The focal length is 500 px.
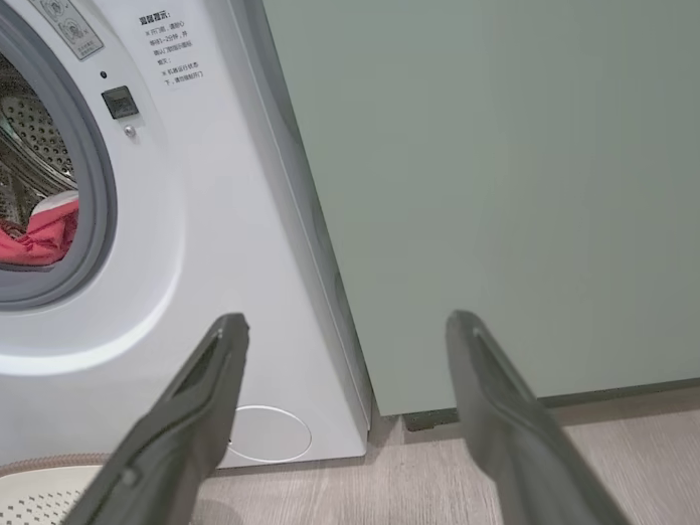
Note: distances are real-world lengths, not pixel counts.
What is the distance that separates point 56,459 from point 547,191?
0.607m

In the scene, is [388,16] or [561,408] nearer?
[388,16]

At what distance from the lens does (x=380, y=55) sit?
37.7cm

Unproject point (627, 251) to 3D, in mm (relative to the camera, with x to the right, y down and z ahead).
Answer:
(259, -9, 459)

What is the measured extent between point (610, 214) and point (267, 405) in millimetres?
416

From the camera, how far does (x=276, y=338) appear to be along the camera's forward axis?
1.690 ft

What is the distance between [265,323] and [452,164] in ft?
0.791

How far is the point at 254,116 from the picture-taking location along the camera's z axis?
399 millimetres

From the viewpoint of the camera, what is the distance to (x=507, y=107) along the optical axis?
1.292 ft

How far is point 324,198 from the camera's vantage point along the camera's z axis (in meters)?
0.441

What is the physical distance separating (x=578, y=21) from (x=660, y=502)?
499mm

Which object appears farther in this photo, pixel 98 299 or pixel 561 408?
pixel 561 408

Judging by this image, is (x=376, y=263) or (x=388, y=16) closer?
(x=388, y=16)

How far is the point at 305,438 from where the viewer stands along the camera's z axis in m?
0.607

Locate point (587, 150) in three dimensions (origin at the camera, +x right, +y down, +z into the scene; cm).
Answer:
(19.6, -9.2, 41.0)

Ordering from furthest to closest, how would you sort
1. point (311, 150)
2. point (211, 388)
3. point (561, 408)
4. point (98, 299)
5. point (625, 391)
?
1. point (561, 408)
2. point (625, 391)
3. point (98, 299)
4. point (311, 150)
5. point (211, 388)

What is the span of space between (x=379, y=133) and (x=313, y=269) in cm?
14.8

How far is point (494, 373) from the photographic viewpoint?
0.087 meters

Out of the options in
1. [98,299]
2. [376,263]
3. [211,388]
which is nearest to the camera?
[211,388]

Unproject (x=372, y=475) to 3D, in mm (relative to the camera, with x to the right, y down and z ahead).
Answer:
(31, 282, 635)

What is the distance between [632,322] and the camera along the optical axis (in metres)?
0.504

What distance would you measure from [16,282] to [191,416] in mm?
602

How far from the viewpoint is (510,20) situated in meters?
0.362
